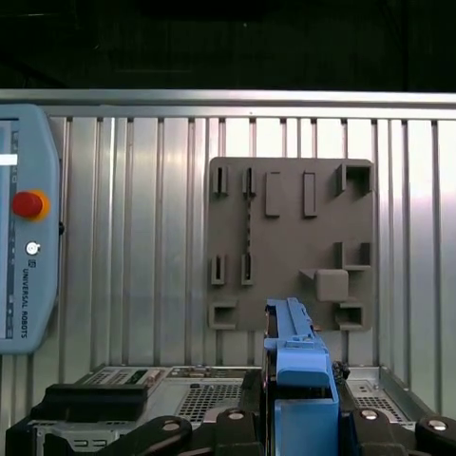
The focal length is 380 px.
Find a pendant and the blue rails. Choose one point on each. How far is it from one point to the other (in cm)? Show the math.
Pendant: pixel (10, 228), depth ≈ 43.8 cm
Blue rails: pixel (303, 366), depth ≈ 13.2 cm
Difference in the image plane ≈ 32.1 cm
Depth difference = 43.8 − 13.2 = 30.6 cm
Distance = √(difference in the image plane² + depth difference²) = √(32.1² + 30.6²) = 44.3 cm
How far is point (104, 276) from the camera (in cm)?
47.3
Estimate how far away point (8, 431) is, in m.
0.30
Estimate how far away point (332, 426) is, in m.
0.12
